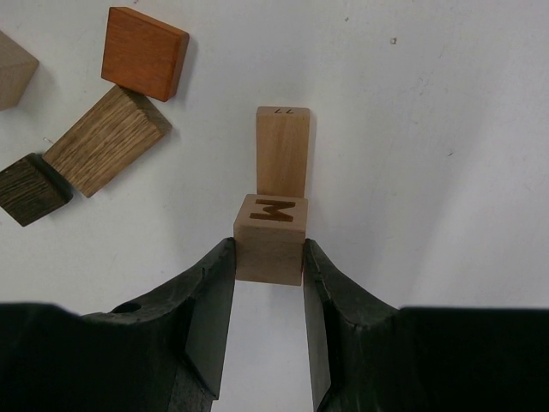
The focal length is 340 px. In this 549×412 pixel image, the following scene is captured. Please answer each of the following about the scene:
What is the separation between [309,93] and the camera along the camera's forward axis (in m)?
0.160

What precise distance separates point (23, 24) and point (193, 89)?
7.8cm

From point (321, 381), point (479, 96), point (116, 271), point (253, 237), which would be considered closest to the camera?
point (321, 381)

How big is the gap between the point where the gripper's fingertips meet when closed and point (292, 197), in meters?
0.026

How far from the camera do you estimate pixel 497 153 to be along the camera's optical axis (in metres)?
0.171

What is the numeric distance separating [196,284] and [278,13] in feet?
0.385

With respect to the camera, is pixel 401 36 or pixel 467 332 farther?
pixel 401 36

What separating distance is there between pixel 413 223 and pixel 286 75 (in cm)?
11.0

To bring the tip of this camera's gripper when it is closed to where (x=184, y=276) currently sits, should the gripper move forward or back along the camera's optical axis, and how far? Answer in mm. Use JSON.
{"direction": "back", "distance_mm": 50}

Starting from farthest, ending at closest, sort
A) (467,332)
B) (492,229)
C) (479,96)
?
1. (492,229)
2. (479,96)
3. (467,332)

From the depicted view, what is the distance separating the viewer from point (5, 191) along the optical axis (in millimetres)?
173

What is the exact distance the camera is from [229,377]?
0.908ft

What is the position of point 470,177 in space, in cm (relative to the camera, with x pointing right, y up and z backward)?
(10.1, 1.4, -17.8)

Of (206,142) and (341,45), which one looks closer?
(341,45)

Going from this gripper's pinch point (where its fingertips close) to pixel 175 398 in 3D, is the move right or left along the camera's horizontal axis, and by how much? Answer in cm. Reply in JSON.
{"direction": "left", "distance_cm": 1.8}

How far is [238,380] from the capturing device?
279 mm

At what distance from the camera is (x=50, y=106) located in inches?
6.59

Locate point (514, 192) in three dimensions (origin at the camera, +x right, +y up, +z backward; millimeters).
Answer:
(127, 6, -181)

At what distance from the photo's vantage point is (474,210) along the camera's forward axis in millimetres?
188

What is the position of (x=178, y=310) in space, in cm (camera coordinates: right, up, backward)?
(-2.2, -2.3, -7.3)

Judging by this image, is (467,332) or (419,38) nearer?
(467,332)

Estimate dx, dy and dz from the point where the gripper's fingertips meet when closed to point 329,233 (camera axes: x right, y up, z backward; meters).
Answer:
(0.034, 0.001, -0.050)

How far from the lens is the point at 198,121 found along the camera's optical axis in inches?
6.63

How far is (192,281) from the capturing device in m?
0.095

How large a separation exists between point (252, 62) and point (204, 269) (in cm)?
9.8

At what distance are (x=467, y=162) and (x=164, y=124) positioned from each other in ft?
0.511

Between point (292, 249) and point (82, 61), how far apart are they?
131 millimetres
